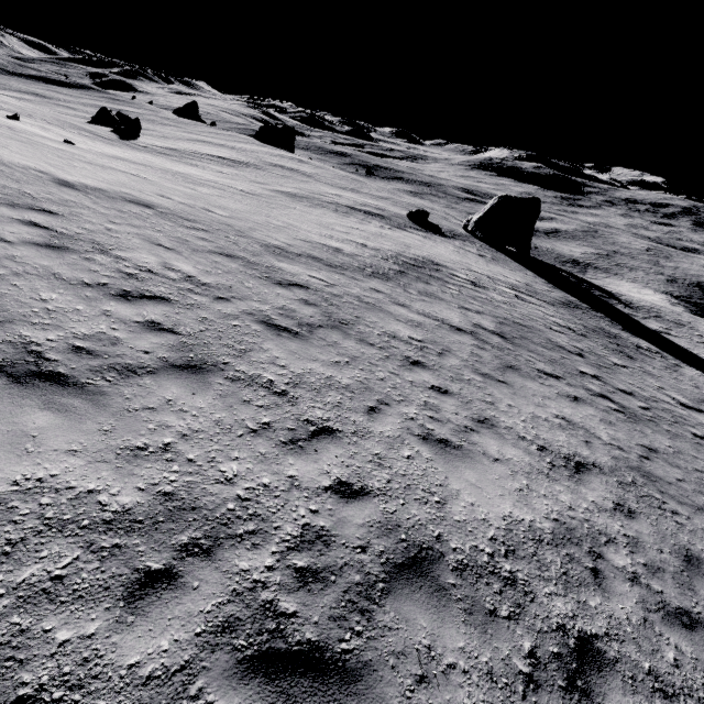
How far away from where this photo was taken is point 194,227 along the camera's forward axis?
11492 mm

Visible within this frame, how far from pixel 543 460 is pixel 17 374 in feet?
28.6

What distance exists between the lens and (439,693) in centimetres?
326

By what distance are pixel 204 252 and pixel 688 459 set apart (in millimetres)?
15085

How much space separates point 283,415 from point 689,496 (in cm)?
983

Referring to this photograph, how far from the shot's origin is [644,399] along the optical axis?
43.7ft

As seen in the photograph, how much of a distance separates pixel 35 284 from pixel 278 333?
401cm

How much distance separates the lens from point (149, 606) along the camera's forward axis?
287 cm

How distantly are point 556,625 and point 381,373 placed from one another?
489cm

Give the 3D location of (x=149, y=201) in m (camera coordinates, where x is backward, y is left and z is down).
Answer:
(-12.33, 7.11, -5.26)

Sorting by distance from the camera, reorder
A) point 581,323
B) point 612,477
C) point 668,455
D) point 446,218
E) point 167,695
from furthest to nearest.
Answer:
point 446,218 → point 581,323 → point 668,455 → point 612,477 → point 167,695

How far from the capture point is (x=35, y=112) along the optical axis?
31.4 meters

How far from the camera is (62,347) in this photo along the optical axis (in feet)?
15.5

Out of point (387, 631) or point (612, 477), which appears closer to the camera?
point (387, 631)

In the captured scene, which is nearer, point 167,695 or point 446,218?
point 167,695

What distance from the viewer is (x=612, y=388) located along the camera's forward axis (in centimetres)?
1302

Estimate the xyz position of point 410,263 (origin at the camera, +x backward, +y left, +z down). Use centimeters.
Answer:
(-1945, -325, -489)

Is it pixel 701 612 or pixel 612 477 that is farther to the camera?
pixel 612 477

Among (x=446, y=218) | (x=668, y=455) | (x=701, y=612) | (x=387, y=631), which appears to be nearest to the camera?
(x=387, y=631)

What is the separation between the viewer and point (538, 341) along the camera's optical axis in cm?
1469

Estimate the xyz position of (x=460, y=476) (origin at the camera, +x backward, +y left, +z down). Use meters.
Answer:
(-5.86, -1.80, 2.08)

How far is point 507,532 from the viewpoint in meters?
5.21

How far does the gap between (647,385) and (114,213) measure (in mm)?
20930
